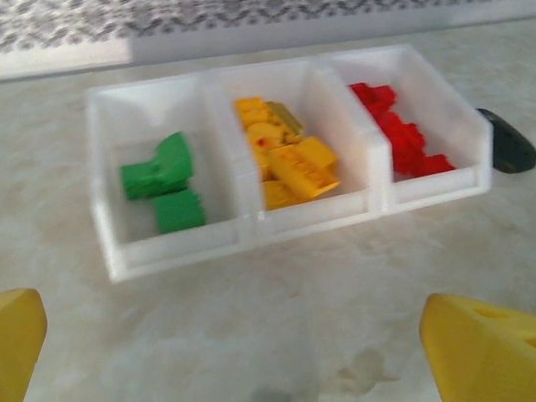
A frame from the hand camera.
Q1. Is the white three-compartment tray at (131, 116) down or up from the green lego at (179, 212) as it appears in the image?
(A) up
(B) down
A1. A

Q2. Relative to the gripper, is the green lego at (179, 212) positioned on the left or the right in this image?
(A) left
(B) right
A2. A

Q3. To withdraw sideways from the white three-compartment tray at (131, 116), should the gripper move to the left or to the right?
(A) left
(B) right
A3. B

